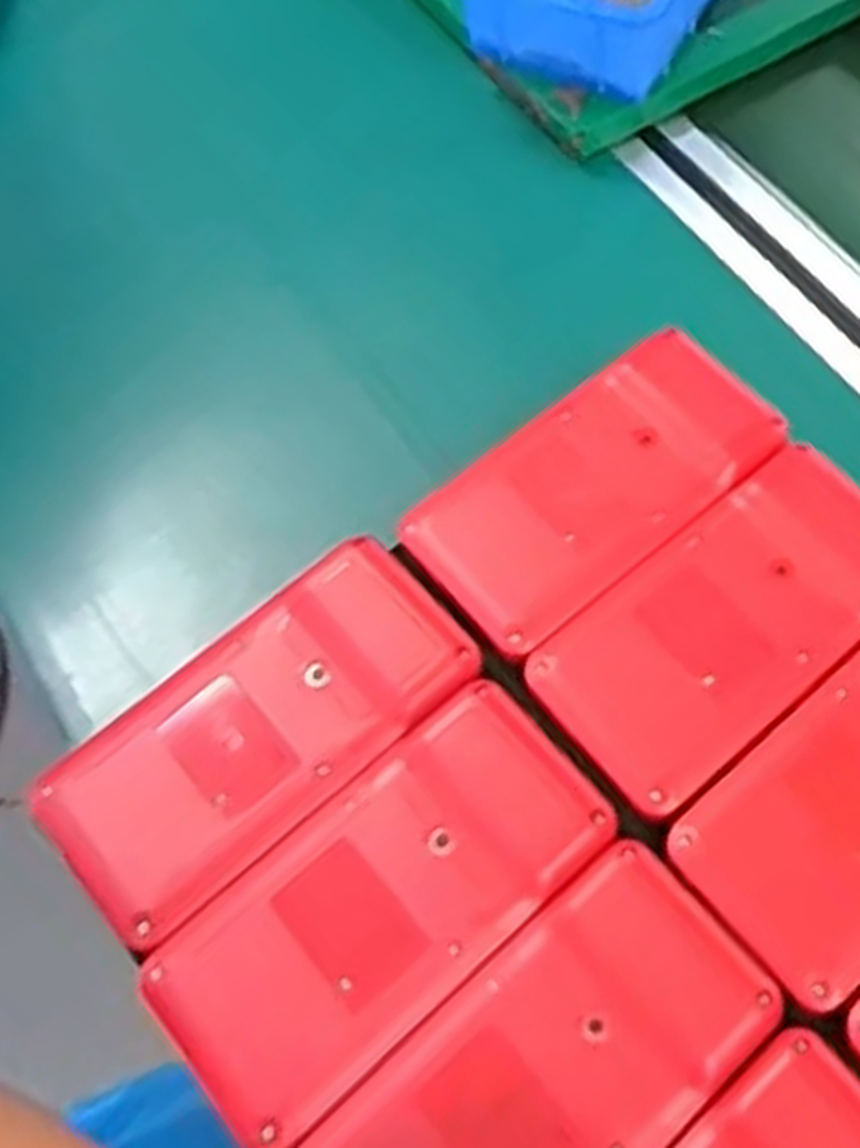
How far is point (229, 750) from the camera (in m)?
0.38
